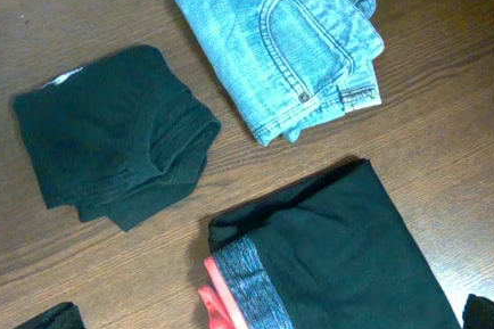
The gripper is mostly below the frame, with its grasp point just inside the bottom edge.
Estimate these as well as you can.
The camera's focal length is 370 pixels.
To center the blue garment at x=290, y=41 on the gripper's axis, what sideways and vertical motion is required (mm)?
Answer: 29mm right / 52mm up
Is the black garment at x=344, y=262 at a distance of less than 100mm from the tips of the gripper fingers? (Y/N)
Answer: N
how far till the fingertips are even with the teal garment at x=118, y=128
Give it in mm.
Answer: about 256mm
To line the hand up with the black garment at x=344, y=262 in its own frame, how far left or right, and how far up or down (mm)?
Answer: 76mm right / 130mm down
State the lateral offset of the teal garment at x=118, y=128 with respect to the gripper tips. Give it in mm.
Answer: 129mm left
